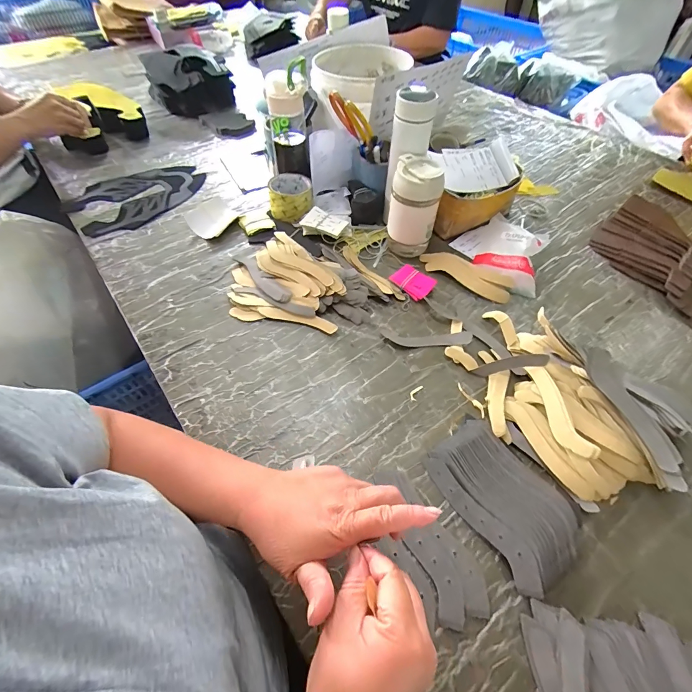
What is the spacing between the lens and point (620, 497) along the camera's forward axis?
41.1 centimetres

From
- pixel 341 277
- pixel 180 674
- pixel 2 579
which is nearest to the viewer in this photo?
pixel 2 579

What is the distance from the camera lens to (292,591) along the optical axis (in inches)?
13.79

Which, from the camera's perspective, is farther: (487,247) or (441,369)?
(487,247)

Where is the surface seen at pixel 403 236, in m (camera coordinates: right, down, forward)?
(0.103, -0.196, 0.627)

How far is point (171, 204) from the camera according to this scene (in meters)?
0.765

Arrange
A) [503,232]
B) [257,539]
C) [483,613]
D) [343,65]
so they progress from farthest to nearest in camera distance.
[343,65]
[503,232]
[483,613]
[257,539]

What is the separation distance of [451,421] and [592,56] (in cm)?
227.5

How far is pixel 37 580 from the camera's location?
0.185 metres

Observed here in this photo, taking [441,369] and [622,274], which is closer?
[441,369]

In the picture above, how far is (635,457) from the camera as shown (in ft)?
1.349

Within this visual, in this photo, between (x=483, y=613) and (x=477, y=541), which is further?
(x=477, y=541)

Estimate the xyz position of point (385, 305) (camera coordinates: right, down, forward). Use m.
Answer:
(0.067, -0.069, 0.589)

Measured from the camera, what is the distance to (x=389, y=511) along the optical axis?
0.902ft

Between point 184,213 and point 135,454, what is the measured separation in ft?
1.911

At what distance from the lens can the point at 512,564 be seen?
0.359 metres

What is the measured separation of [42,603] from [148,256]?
605 mm

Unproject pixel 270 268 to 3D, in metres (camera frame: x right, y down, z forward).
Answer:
(-0.132, -0.135, 0.610)

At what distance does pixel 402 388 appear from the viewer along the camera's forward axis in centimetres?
49.6

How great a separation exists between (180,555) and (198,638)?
0.171 feet

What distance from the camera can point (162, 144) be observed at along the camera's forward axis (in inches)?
36.93

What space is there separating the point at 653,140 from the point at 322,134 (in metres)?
1.208

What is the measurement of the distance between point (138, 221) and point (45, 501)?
67.5 cm
